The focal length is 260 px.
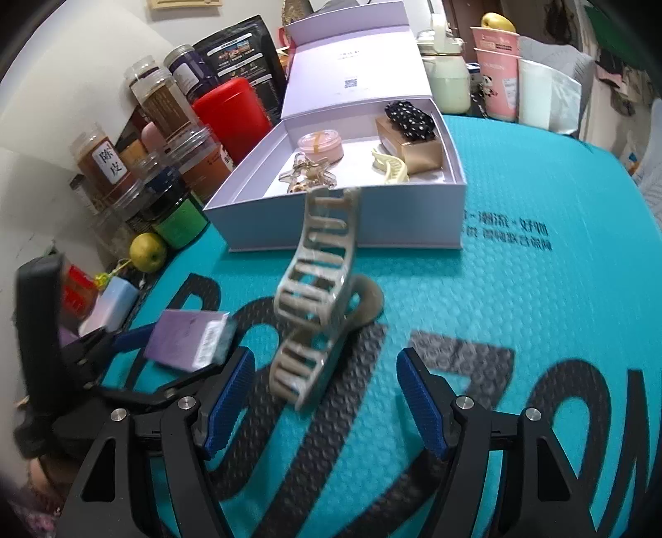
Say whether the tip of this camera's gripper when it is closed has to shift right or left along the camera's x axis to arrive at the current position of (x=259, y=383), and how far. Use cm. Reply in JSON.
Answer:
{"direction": "left", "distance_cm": 4.6}

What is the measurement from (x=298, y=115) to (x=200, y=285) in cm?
27.5

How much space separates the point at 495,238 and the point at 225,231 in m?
0.24

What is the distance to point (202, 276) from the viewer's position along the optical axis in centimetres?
24.8

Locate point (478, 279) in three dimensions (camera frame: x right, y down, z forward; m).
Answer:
(0.107, -0.002, 0.156)

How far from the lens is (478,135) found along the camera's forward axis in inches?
10.21

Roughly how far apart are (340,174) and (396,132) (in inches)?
3.24

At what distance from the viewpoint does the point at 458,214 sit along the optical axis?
15.3 centimetres

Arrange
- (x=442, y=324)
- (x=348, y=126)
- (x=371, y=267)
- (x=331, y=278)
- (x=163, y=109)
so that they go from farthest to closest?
(x=348, y=126)
(x=163, y=109)
(x=371, y=267)
(x=442, y=324)
(x=331, y=278)

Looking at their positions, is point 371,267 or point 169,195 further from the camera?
point 169,195

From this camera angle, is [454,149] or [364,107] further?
[364,107]

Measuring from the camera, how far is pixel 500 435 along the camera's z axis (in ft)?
0.19

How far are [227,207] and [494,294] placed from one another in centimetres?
22.0

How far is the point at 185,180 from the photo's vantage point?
0.929 feet

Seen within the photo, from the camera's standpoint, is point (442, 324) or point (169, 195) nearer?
point (442, 324)

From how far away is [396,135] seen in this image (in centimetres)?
22.8

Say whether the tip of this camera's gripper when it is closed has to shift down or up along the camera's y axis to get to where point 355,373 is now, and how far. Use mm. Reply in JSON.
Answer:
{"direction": "down", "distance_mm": 19}

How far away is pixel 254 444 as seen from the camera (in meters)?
0.14

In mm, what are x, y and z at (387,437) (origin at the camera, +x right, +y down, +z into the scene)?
(34, 85, 119)

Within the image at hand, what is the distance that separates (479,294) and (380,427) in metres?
0.11

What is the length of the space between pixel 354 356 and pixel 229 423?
3.63 inches

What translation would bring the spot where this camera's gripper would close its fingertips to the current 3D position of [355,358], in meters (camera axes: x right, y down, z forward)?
(0.017, 0.011, 0.023)

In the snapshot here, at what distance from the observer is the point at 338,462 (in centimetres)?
11.7

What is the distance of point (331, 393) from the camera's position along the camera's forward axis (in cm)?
14.4

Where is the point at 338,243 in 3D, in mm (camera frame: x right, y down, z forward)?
(7, -19, 127)

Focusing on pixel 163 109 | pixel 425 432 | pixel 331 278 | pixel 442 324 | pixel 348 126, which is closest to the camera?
pixel 425 432

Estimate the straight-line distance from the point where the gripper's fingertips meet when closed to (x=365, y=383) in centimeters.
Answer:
3.5
